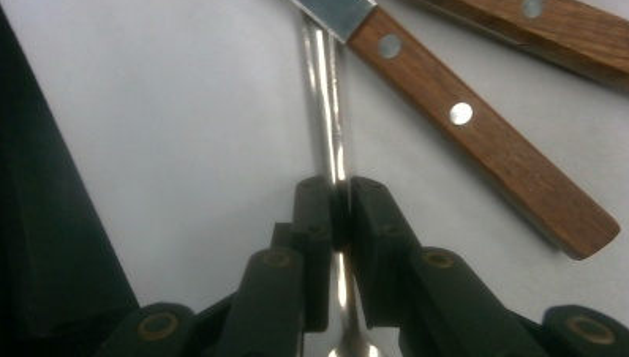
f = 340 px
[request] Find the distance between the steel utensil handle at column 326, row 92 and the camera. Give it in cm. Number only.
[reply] 10.3
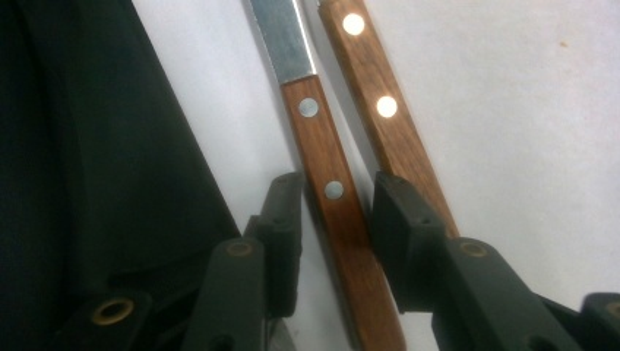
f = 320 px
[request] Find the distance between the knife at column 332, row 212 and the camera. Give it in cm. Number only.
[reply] 9.1
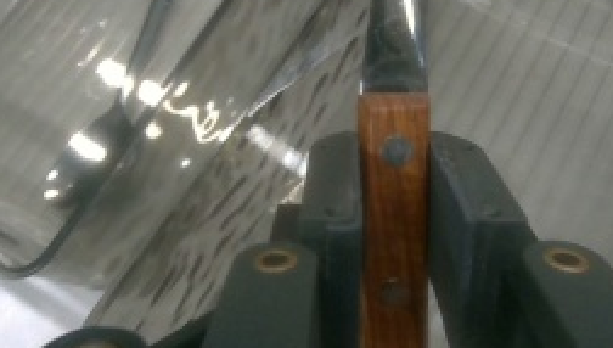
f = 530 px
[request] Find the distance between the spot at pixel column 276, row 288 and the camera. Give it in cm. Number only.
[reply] 6.3
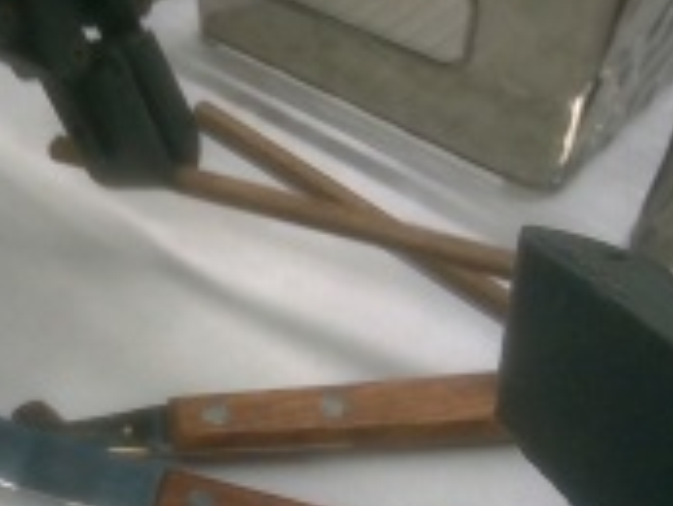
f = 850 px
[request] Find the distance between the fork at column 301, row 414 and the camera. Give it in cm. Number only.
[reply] 19.6
